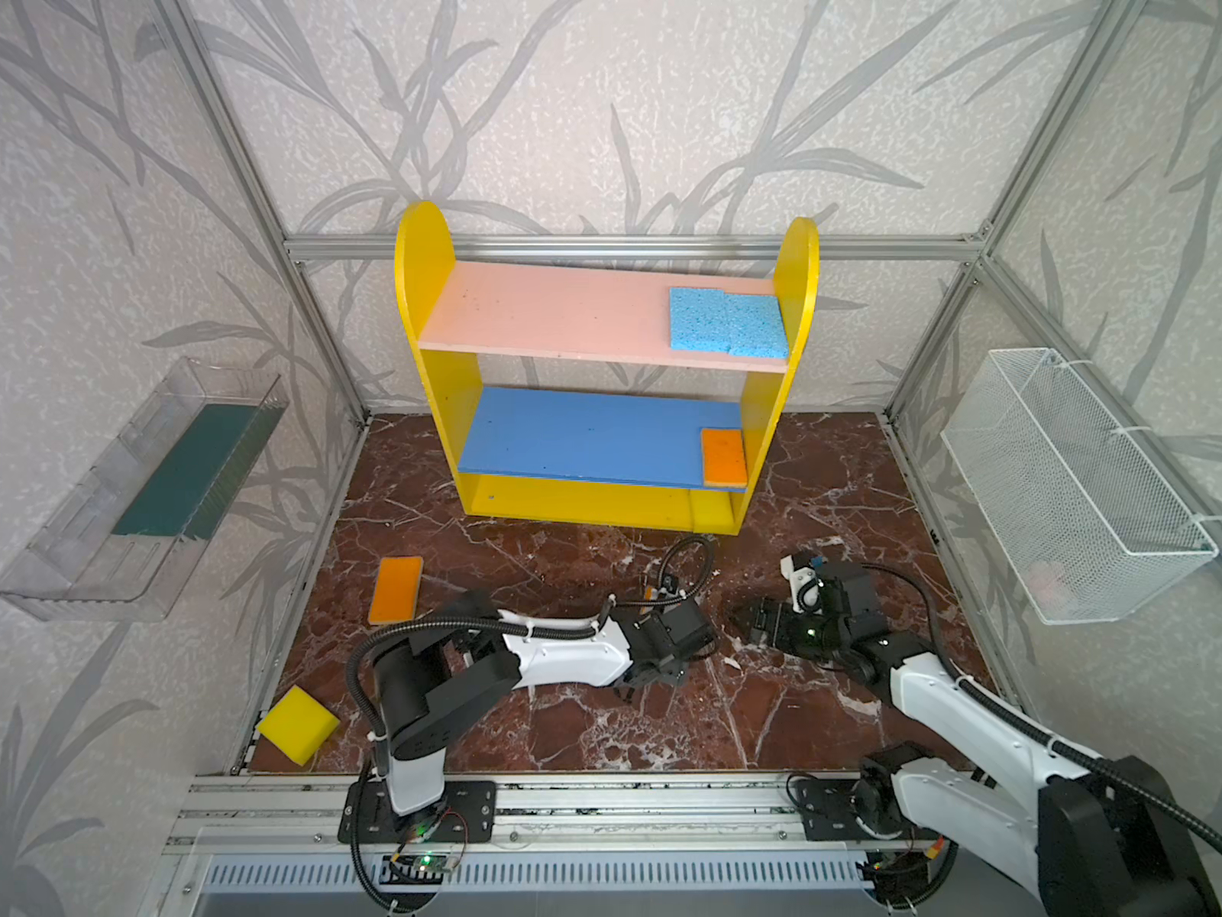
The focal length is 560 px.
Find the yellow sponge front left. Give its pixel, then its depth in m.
(298, 724), 0.808 m
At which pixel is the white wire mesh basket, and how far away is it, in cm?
(1093, 527), 63.6 cm
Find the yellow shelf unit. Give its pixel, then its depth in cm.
(647, 398), 123.6 cm
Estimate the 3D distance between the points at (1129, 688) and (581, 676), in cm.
72.6
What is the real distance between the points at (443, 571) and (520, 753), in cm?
33.4
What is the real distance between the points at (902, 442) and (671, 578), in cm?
74.3
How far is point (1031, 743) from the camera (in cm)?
47.3
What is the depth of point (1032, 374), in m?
0.840
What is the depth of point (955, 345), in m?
1.091
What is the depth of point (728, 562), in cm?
100.6
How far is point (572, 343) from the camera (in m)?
0.748
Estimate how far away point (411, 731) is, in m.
0.451
